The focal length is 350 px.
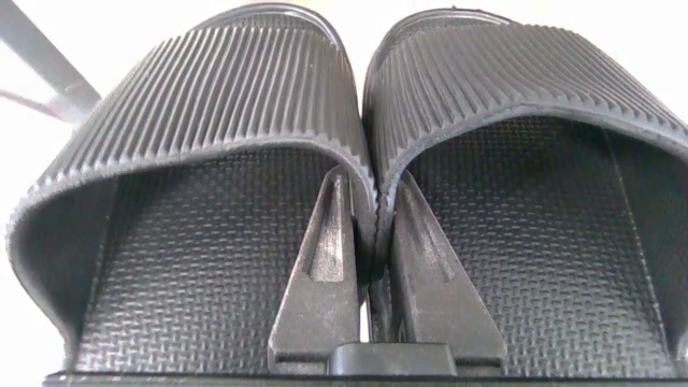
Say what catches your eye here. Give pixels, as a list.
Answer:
- black slippers (355, 140)

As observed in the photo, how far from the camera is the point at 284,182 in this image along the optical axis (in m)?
0.13

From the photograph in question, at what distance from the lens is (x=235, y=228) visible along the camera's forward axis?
0.13 metres

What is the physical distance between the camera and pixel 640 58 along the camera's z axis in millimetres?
429

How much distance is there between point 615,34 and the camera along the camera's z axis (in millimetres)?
416

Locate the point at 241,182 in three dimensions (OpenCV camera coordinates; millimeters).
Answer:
(-39, -4, 136)

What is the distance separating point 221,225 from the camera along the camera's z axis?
0.430 feet

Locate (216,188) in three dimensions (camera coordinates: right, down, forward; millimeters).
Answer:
(-49, -1, 137)

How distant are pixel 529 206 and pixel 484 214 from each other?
0.067 ft

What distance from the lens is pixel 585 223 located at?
0.439ft

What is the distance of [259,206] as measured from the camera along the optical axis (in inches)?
5.27

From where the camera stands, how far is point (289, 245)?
125 millimetres

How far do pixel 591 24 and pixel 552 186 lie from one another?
401 mm

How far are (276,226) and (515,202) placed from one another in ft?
0.31
